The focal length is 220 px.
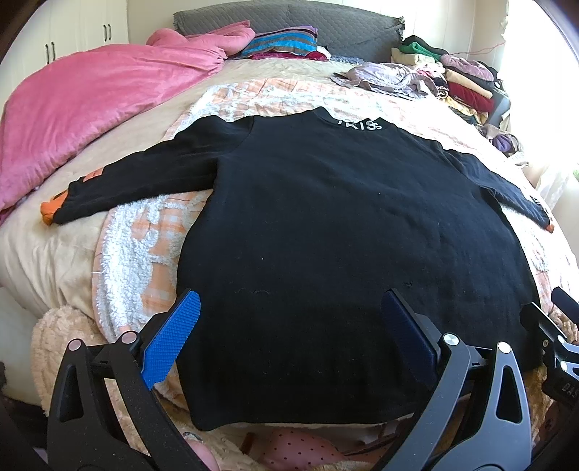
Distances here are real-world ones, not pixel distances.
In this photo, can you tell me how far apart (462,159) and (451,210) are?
203mm

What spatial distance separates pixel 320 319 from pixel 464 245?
0.183 m

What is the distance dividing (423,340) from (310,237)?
0.433ft

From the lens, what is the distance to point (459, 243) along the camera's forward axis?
191 mm

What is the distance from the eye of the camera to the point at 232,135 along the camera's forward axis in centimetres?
28.3

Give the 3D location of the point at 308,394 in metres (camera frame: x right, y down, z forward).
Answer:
(0.013, 0.105, 0.116)

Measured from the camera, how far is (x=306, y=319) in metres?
0.147

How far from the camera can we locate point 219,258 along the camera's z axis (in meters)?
0.169

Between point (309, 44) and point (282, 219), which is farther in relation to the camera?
point (309, 44)

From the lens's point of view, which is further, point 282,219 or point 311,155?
point 311,155

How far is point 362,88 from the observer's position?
0.672m

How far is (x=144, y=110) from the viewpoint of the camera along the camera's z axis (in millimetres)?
495

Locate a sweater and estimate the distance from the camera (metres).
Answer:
[326,236], 0.190 metres

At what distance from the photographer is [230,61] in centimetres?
127.1

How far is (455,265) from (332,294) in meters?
0.135

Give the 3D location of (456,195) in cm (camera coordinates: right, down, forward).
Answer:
(23.4, -4.9, 24.4)

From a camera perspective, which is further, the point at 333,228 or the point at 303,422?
the point at 333,228

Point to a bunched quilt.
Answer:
(102,101)

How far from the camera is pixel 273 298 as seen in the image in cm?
15.5
